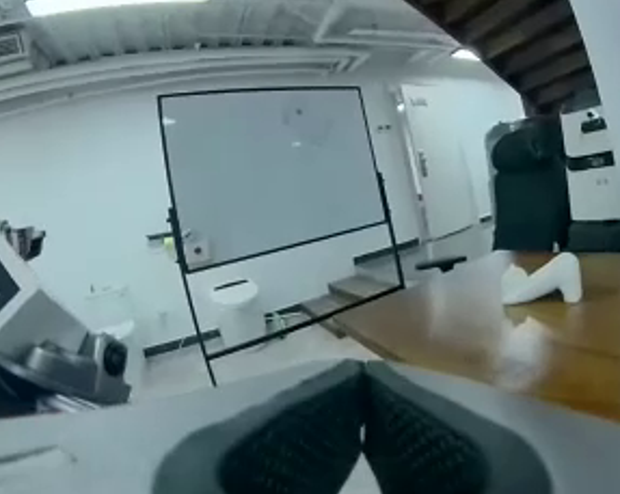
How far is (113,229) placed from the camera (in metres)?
2.815

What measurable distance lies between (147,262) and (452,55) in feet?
13.558

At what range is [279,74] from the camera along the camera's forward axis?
3.248m

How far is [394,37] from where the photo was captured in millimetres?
2865

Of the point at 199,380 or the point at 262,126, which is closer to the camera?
the point at 262,126

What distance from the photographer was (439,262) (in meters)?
1.409

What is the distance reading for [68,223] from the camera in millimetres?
2699

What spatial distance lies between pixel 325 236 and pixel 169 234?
180.8cm

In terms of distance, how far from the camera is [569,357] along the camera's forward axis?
0.335m

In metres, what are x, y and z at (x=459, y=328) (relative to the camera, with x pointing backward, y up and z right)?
(-0.523, -0.148, 0.252)

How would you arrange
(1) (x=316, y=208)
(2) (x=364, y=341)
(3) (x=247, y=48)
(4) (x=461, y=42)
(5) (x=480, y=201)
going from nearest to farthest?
(2) (x=364, y=341), (1) (x=316, y=208), (4) (x=461, y=42), (3) (x=247, y=48), (5) (x=480, y=201)

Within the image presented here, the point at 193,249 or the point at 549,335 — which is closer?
the point at 549,335

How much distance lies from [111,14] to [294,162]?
215.4cm

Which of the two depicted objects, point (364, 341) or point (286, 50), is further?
point (286, 50)

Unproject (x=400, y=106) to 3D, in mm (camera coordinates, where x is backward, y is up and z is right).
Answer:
(-3528, 1674, 1058)

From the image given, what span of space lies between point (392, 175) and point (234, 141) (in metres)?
2.390

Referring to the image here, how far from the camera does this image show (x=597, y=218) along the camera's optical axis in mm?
1512

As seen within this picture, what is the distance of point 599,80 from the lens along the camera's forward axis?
86.4cm

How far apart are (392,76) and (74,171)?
3.574 meters

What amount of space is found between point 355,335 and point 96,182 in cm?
303.3

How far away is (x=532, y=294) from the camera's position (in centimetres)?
50.5

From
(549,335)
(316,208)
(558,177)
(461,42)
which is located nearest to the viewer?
(549,335)

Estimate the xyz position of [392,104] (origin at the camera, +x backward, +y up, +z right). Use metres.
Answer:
(-3.536, 1.698, 0.952)
